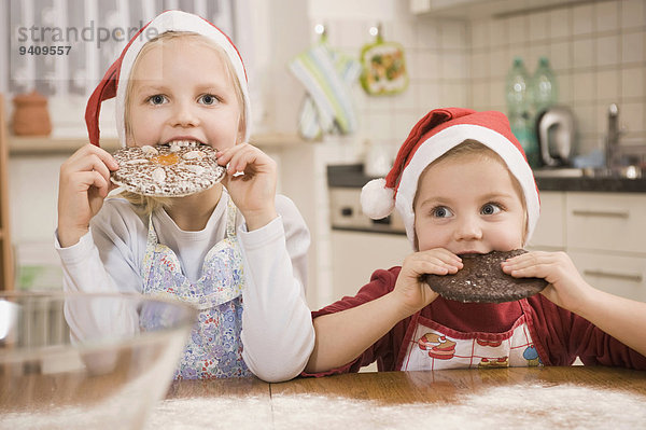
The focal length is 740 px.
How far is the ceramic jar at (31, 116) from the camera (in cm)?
295.3
